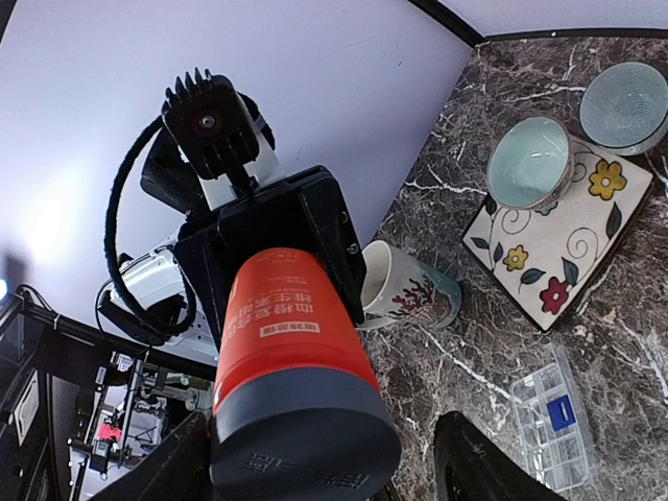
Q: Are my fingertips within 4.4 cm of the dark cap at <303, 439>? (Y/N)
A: Y
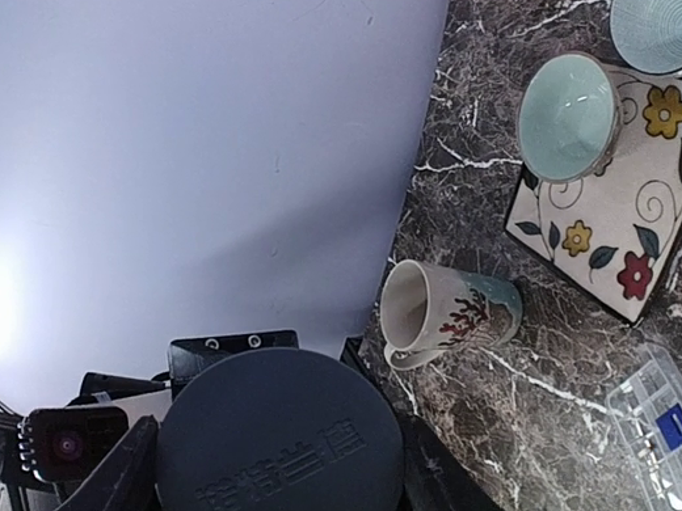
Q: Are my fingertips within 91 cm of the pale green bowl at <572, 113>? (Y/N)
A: Y
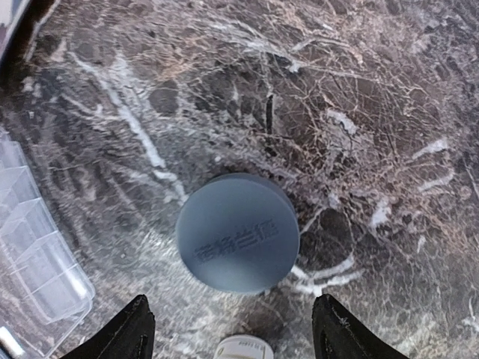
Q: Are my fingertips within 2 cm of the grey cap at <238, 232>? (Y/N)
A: N
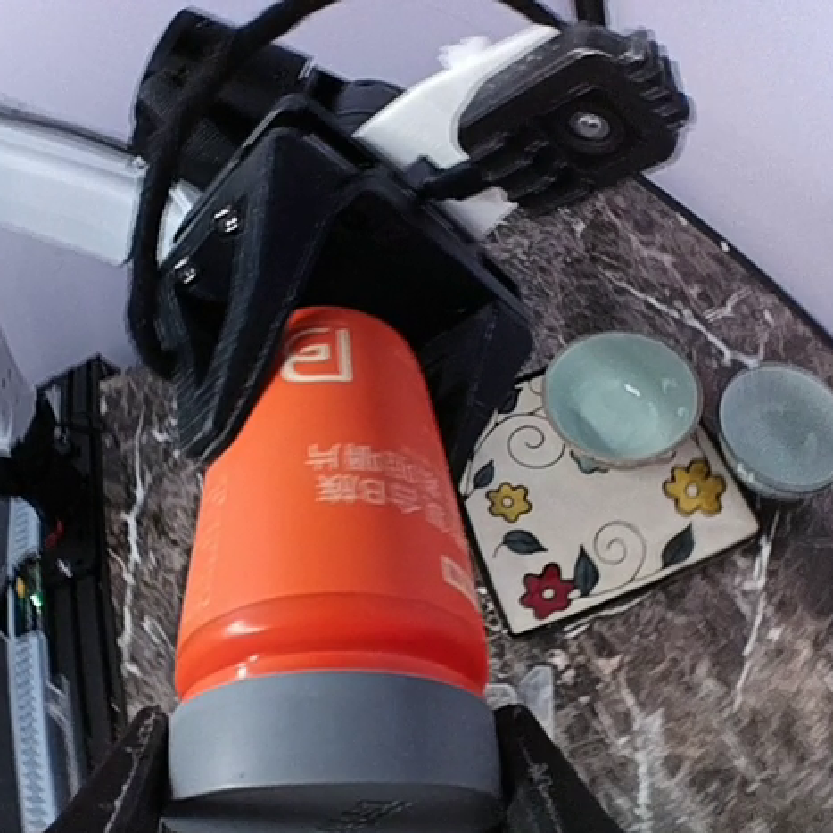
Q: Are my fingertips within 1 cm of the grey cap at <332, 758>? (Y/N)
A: N
